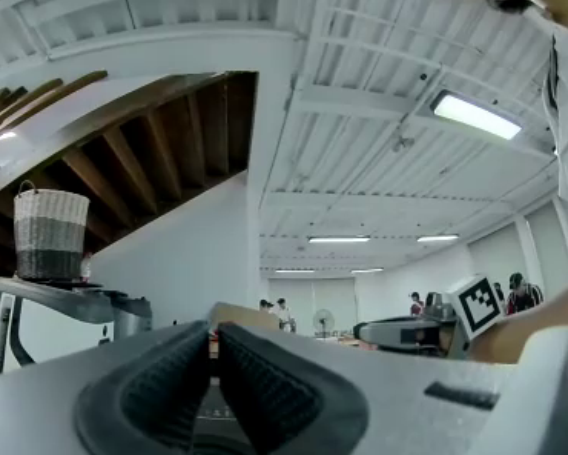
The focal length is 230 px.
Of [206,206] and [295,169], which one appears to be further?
[295,169]

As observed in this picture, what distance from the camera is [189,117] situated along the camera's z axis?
1339mm

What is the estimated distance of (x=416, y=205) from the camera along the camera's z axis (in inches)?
157.19

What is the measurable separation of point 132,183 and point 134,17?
1.156m

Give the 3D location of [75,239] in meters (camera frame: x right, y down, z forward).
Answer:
(-0.975, 0.074, 0.817)

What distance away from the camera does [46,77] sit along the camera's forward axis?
0.793 metres

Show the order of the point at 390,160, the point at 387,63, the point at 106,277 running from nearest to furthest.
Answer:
the point at 387,63
the point at 106,277
the point at 390,160

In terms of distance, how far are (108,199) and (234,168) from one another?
4.396 feet

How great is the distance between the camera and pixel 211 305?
2.025 meters

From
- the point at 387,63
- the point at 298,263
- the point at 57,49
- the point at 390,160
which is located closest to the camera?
the point at 57,49

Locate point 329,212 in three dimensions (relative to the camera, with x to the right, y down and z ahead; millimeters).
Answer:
(743, -234, 3899)

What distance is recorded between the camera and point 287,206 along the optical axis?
132.81 inches

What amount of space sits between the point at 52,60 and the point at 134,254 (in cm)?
175.7

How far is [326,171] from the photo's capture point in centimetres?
291.4

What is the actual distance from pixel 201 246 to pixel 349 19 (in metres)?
2.197

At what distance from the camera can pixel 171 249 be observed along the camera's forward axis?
203.7 cm

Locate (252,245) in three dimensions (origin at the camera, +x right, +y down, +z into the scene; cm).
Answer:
(-32.3, 18.7, 242.1)

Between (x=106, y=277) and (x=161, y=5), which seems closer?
(x=161, y=5)

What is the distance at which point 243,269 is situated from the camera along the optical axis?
224.4 cm

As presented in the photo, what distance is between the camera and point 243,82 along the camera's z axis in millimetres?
1446

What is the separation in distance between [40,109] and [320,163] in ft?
8.838

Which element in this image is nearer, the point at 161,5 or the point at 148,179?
the point at 161,5

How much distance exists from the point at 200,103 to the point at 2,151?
1.394 meters
